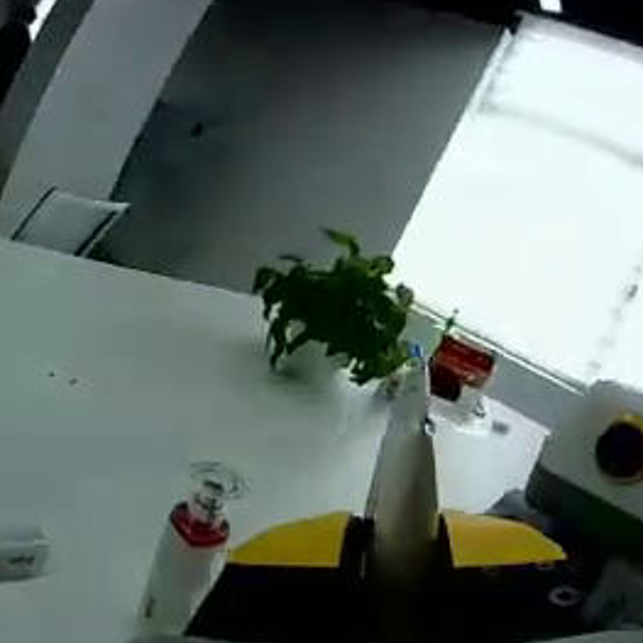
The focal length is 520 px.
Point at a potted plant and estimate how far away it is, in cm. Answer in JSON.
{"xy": [341, 314], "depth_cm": 109.7}
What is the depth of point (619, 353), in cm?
235.1
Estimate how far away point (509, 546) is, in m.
0.088
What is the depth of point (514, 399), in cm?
246.6
